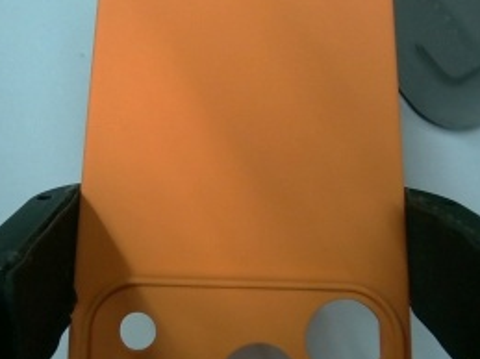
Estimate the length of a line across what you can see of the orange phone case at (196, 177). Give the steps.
Actual span ≈ 6.5 cm
Opposite edges: (84, 177), (401, 177)
Apparent span = 401 - 84 = 317 px
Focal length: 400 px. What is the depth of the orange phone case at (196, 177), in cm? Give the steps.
Distance = focal length · actual span / apparent span = 400 · 6.5 / 317 = 8.2 cm
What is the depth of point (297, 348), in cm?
7.5
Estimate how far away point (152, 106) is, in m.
0.086
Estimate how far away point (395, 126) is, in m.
0.085
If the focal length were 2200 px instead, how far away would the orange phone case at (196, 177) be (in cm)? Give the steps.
Distance = focal length · actual span / apparent span = 2200 · 6.5 / 317 = 45.1 cm
